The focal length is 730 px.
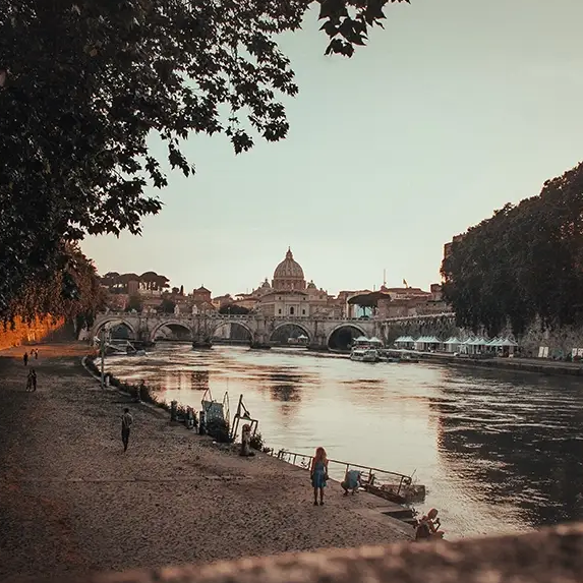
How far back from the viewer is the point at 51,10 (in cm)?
787

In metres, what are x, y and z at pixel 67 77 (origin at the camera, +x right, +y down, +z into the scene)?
(-2.54, -2.43, 8.27)

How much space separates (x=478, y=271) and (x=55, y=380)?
1617 inches

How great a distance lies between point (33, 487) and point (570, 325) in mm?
52992

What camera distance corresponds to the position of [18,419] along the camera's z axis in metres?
20.9

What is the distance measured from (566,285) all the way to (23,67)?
48.5 metres

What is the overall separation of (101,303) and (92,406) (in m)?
40.8

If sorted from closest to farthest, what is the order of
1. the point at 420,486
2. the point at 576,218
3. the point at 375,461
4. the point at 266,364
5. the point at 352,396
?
the point at 420,486
the point at 375,461
the point at 352,396
the point at 576,218
the point at 266,364

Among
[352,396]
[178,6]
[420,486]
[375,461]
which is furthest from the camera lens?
[352,396]

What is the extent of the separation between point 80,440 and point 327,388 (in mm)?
26390

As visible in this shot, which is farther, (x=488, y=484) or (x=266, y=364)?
(x=266, y=364)

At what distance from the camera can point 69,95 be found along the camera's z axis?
27.8 feet

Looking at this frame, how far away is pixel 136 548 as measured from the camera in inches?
357

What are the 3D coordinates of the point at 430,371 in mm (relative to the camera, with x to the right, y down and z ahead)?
(11557, 6666, 60395)

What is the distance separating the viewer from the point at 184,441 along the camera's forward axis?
1865 centimetres

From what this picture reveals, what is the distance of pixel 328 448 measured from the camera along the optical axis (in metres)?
22.4

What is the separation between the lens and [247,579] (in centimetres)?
74

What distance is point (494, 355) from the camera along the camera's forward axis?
71.4m

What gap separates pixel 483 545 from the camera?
842 millimetres

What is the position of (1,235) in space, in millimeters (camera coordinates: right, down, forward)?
(-4123, -795, 10343)

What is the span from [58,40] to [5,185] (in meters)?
2.29

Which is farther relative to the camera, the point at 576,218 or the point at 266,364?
the point at 266,364

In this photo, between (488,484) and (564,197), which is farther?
(564,197)
